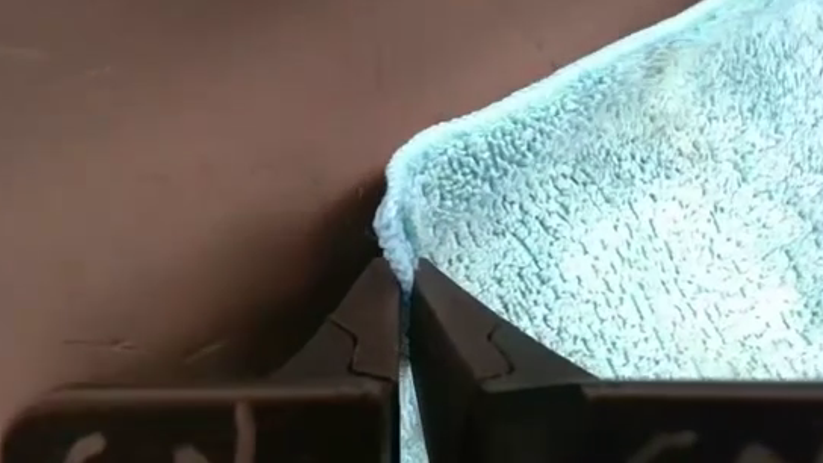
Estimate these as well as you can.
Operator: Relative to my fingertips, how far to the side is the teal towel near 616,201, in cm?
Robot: 6.2 cm right, more or less.
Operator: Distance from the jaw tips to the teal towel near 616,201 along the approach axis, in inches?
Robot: 1.2 in from the fingertips.
